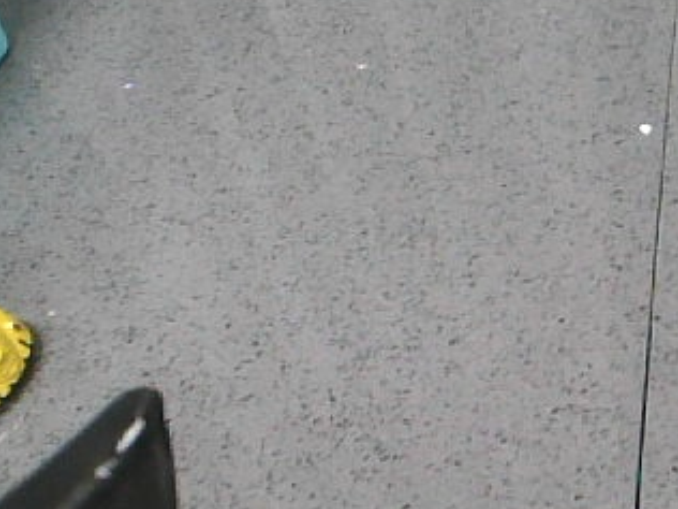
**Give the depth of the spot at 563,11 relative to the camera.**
roughly 0.52 m

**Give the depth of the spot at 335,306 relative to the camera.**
roughly 0.44 m

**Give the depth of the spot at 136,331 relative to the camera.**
roughly 0.46 m

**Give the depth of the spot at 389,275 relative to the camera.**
roughly 0.44 m

